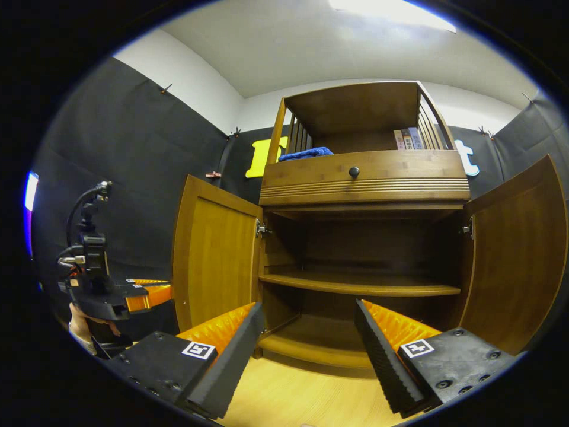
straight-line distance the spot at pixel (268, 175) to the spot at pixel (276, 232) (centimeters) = 20.8
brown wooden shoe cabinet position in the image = (365, 190)
